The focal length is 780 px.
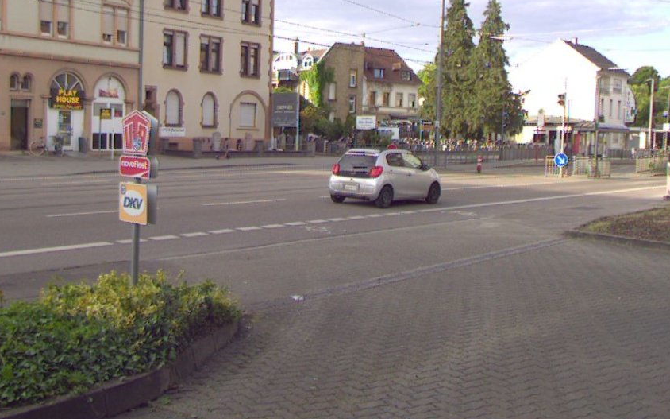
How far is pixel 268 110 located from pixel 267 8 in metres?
6.65

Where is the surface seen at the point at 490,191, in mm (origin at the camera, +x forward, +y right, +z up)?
(24612, 4656, 565)

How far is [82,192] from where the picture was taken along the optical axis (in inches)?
746

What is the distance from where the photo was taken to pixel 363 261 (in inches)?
431

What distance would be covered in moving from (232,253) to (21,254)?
9.79 ft

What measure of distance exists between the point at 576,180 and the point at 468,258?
2126 cm

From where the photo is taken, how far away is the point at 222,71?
4940 centimetres

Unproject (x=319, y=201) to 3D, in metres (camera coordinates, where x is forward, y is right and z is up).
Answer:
(19.08, -0.43, 0.19)

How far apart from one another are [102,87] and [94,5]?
13.9 feet

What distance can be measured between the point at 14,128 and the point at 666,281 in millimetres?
34160

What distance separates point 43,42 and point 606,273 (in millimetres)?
34321

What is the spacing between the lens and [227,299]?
26.7ft

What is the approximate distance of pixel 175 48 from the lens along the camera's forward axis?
151 ft

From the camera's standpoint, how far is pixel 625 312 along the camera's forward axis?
25.5 ft

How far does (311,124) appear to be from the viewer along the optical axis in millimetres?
65079

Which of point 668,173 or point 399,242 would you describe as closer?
point 399,242

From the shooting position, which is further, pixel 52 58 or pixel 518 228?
pixel 52 58

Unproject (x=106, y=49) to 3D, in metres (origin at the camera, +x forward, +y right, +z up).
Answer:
(41.33, -12.52, 8.40)

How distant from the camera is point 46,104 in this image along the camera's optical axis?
3851 centimetres

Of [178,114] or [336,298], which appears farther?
[178,114]

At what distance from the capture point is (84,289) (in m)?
5.82

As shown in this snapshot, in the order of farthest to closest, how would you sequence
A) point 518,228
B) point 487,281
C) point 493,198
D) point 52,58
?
1. point 52,58
2. point 493,198
3. point 518,228
4. point 487,281

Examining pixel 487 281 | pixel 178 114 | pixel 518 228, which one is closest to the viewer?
pixel 487 281
